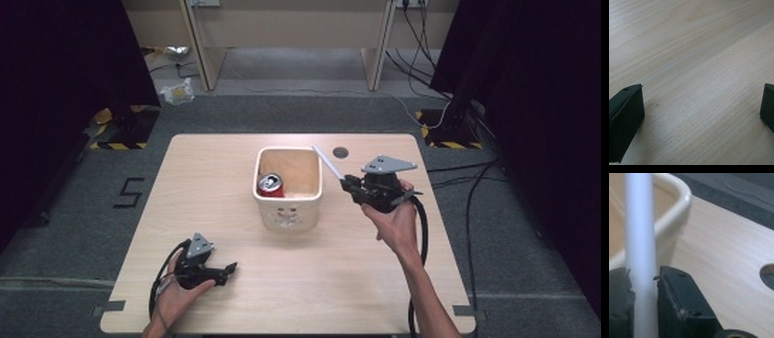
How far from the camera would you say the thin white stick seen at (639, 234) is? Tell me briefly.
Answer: The thin white stick seen at (639, 234) sits about 10.6 centimetres away.
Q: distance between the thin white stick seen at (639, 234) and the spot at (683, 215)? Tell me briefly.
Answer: Just about 11.6 centimetres.
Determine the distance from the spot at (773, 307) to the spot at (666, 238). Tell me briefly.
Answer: That's roughly 20.5 centimetres.
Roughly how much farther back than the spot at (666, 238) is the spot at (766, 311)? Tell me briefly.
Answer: Something like 15.5 centimetres.
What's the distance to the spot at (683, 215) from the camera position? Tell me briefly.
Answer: Approximately 21.9 centimetres.
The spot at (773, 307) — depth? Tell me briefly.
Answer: About 37.2 centimetres from the camera.
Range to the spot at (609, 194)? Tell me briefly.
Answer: About 28.4 centimetres.
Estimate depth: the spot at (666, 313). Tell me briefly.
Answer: It's about 8.8 centimetres away.
